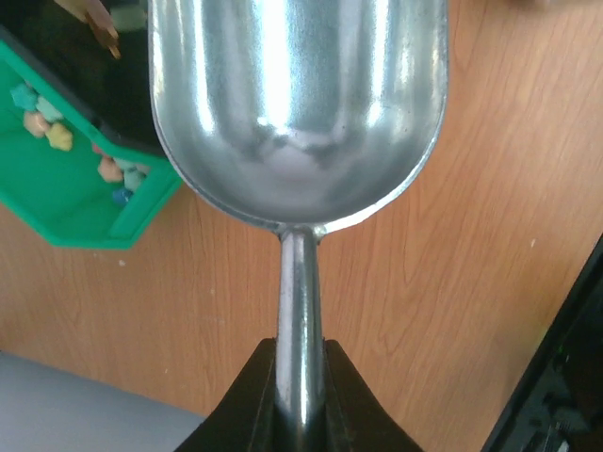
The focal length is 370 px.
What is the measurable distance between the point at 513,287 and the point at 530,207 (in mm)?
71

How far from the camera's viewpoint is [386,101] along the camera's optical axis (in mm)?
121

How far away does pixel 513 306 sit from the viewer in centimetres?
30.6

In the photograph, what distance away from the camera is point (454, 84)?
0.247 m

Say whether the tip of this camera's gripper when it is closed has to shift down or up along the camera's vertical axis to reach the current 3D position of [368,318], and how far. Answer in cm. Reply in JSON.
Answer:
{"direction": "down", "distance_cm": 5.2}

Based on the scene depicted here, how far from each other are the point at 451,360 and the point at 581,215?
16.9cm

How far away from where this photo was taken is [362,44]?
12.2 cm

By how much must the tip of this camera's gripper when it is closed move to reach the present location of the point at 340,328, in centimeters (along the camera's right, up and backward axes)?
(4.1, -6.5, -26.9)

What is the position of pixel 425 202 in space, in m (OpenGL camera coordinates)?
(0.100, 0.020, -0.287)

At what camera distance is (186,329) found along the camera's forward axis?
1.383 feet

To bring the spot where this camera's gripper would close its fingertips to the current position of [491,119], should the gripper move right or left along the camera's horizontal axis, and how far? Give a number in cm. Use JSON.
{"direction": "right", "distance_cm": 13.2}

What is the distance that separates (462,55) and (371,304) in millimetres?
215

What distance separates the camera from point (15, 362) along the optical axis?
58.7 cm

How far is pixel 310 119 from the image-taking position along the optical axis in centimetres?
12.7

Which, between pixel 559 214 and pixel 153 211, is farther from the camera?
pixel 153 211

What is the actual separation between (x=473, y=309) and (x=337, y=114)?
0.261 m

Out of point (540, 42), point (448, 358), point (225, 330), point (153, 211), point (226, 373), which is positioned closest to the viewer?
point (540, 42)

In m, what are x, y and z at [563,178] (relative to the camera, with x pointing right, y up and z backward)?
(0.186, 0.035, -0.255)

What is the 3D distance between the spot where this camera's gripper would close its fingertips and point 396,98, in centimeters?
8.6

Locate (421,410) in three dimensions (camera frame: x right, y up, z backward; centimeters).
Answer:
(13.0, -19.2, -38.5)

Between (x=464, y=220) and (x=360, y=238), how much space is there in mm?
83

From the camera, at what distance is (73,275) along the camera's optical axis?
431mm

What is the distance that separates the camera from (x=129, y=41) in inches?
11.13

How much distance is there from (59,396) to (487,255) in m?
0.614

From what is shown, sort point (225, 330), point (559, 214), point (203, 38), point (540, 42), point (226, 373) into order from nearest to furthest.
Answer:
point (203, 38), point (540, 42), point (559, 214), point (225, 330), point (226, 373)
